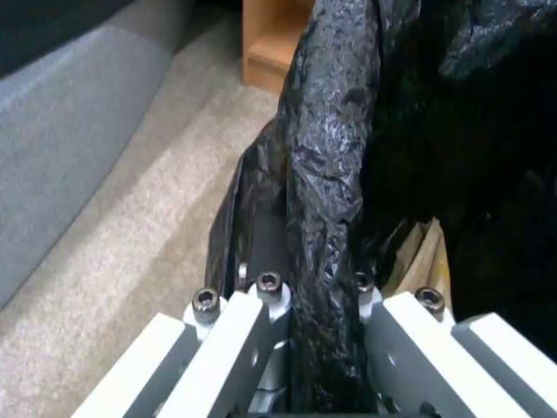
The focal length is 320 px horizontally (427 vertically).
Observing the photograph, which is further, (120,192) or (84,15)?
(120,192)

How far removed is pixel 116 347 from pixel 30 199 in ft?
0.61

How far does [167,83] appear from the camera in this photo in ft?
2.38

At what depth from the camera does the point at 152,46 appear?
0.65 m

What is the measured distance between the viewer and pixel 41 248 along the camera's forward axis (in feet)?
1.40

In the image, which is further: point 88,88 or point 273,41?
point 273,41

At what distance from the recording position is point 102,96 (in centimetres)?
49.3

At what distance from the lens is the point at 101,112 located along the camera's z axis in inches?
19.54

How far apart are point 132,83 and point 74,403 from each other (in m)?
0.41

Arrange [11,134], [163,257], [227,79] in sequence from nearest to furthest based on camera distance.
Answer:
[11,134], [163,257], [227,79]

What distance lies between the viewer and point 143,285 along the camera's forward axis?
16.80 inches

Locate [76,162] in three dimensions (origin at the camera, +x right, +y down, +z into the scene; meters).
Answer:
(-0.303, -0.052, 0.462)

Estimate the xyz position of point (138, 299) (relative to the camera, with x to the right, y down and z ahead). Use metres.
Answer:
(-0.185, 0.090, 0.414)

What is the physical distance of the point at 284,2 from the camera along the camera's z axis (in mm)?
810

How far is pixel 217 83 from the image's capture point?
74.2cm

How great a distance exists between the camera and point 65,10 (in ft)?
1.28

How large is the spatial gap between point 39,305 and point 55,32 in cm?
26.4

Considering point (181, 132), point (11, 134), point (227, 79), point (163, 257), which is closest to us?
point (11, 134)

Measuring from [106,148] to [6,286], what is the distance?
0.690 feet

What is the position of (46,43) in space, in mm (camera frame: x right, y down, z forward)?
(-293, -157, 386)

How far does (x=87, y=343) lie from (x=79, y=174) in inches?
7.91

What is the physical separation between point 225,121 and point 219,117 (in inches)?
0.71
